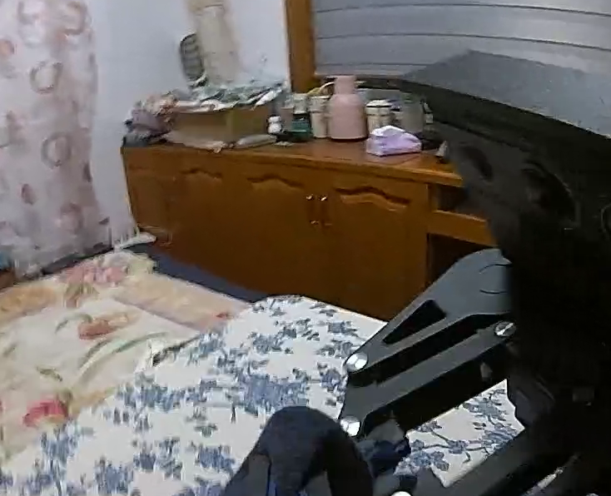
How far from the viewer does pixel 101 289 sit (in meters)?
1.36

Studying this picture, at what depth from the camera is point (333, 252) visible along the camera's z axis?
1700 millimetres

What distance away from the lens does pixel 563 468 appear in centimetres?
11.5

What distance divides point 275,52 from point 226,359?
184.3cm

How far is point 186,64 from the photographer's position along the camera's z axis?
94.50 inches

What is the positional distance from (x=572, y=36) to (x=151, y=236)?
1975 mm

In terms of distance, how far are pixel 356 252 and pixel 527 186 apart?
1526 millimetres

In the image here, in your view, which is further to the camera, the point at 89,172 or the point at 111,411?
the point at 89,172

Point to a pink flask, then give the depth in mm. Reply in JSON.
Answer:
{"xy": [347, 109], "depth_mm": 1810}

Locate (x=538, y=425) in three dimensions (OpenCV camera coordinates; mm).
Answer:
(64, 45, 122)

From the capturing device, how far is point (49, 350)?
106.3cm

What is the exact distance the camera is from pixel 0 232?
1.86 m

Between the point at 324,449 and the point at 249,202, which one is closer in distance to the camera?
the point at 324,449

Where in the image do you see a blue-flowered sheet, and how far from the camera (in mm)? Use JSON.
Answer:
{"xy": [142, 454], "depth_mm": 385}

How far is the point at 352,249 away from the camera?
1644 millimetres

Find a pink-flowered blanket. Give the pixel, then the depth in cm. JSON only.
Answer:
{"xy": [27, 370], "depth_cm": 98.5}

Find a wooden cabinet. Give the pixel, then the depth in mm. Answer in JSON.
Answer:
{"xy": [294, 213], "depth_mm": 1755}

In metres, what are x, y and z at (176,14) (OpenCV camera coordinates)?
(-0.625, -1.201, 2.343)

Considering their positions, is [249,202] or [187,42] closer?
[249,202]

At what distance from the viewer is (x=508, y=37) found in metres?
1.58

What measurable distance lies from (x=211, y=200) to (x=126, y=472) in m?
1.70
